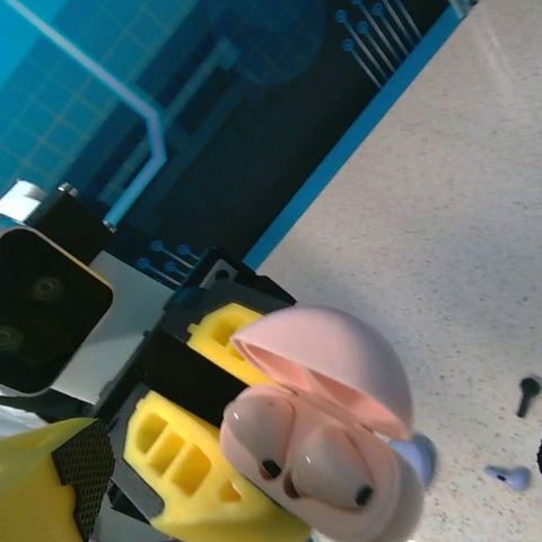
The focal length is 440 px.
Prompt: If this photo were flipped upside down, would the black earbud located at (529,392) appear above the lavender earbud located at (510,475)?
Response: No

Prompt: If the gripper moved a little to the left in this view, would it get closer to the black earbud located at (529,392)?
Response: No

